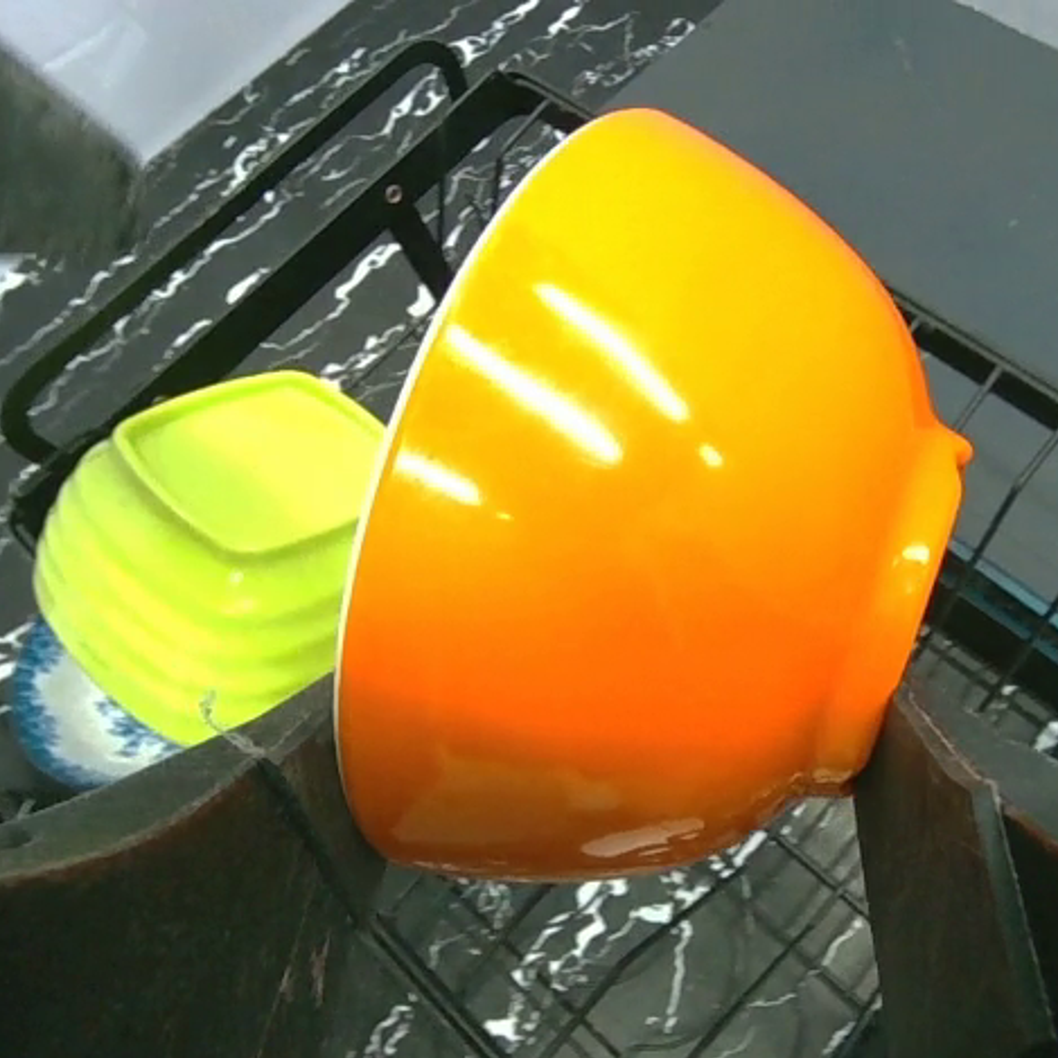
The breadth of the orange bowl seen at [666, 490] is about 6.4 centimeters.
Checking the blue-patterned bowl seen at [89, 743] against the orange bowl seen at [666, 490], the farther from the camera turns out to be the blue-patterned bowl.
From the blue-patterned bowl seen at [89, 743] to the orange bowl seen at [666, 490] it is 48.1 centimeters.
